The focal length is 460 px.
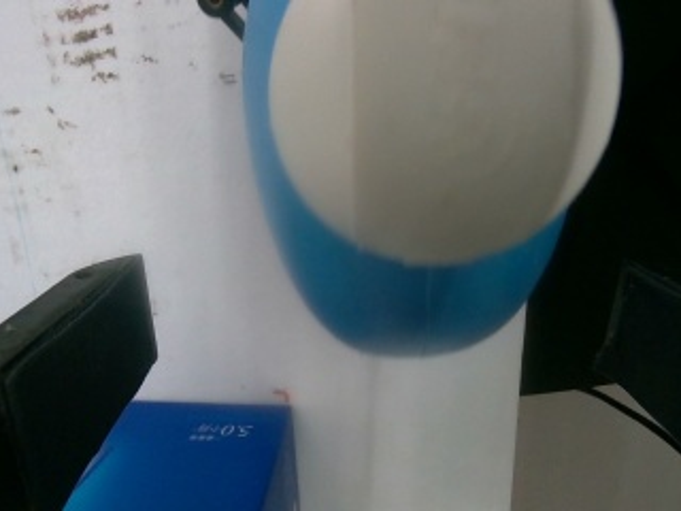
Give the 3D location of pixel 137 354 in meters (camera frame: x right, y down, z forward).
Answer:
(-0.038, 0.019, 0.086)

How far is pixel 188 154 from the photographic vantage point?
0.841 feet

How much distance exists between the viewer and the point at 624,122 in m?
0.38

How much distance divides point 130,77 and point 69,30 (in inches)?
1.56

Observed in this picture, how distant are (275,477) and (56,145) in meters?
0.22

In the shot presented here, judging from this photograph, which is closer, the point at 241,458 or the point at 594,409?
the point at 241,458

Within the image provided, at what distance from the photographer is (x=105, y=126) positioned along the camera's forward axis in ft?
0.83

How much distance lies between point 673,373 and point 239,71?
9.12 inches

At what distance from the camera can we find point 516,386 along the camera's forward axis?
28.0 cm

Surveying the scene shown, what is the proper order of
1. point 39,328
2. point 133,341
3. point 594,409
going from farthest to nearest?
point 594,409 > point 133,341 > point 39,328

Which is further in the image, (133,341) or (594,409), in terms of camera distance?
(594,409)

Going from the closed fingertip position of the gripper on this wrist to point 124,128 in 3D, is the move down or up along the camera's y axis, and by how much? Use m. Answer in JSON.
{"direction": "up", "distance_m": 0.078}

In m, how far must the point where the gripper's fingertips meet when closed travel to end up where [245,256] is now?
0.17

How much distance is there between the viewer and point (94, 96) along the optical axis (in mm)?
251

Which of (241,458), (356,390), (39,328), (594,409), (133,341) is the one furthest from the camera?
(594,409)

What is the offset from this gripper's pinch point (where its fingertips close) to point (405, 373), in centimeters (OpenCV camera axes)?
(3.2, 6.4, 16.9)

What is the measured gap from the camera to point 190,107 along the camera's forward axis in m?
0.25

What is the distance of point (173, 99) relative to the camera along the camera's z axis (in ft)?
0.82

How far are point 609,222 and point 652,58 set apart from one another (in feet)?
0.42

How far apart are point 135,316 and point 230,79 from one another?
7.59 inches

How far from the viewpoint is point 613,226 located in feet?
1.27

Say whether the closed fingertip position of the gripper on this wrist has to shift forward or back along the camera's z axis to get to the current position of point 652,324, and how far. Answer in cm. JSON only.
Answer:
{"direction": "back", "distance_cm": 3.4}

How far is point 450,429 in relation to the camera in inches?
11.42

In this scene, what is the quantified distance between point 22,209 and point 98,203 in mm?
49

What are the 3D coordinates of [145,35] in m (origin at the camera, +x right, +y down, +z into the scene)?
(-0.103, -0.117, 0.242)

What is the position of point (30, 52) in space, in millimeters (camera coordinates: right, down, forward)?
(-169, -111, 246)

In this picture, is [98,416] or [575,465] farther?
[575,465]
